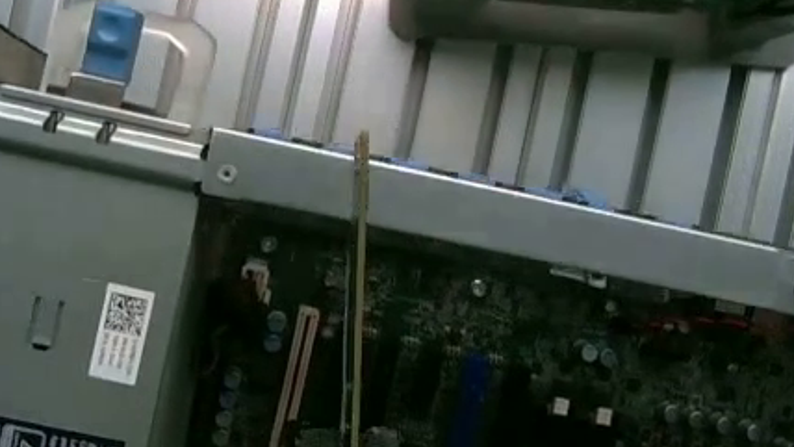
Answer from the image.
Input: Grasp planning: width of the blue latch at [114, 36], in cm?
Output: 1.4cm
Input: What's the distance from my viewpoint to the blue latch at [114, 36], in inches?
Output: About 7.8in from the camera.
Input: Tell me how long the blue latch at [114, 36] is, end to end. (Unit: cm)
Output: My estimate is 2.1cm.
